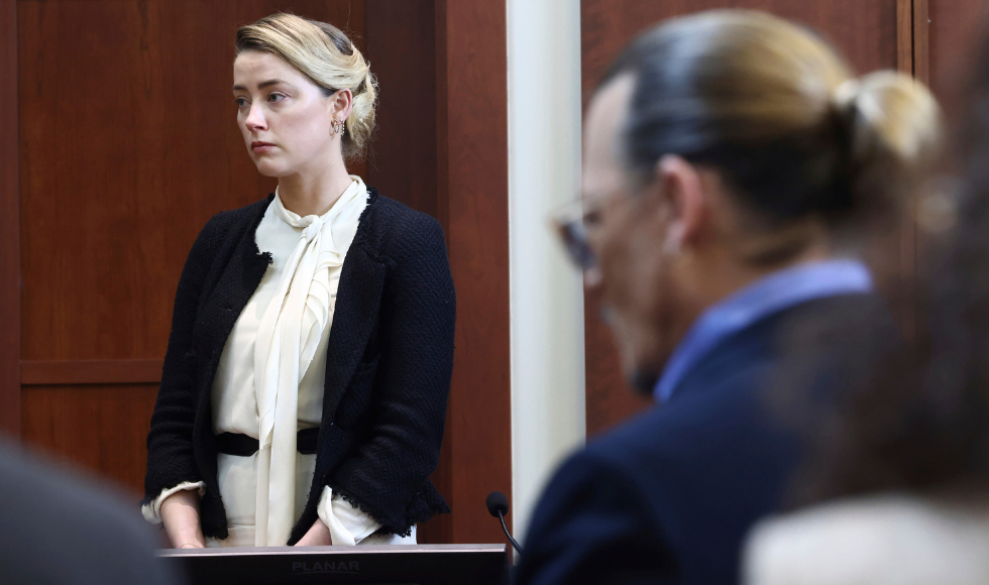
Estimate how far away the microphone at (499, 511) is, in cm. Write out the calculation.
Opposite edges: (496, 491), (519, 553)
Actual span parallel to the image plane: about 9.2 cm
Apparent span = sqrt((519 - 496)^2 + (553 - 491)^2) = 66 px
Focal length: about 4880 px
Distance from the camera = focal length * actual span / apparent span = 4880 * 9.2 / 66 = 680.2 cm
